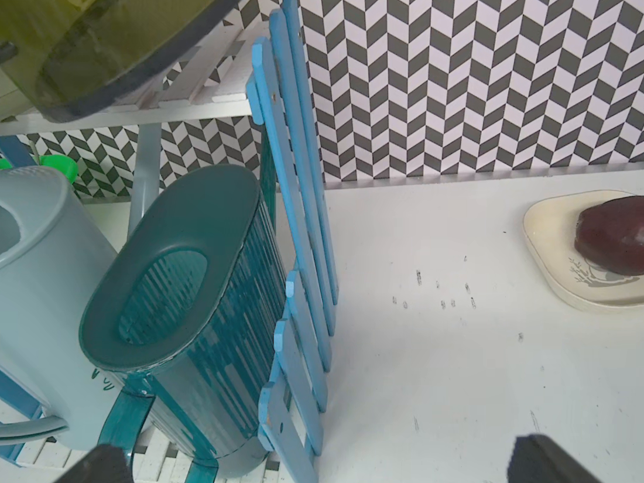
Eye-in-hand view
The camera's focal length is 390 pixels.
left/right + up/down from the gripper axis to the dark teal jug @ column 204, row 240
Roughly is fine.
5 cm left and 4 cm down
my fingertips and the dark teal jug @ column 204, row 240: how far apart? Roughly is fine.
~17 cm
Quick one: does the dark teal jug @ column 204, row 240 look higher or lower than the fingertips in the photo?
higher
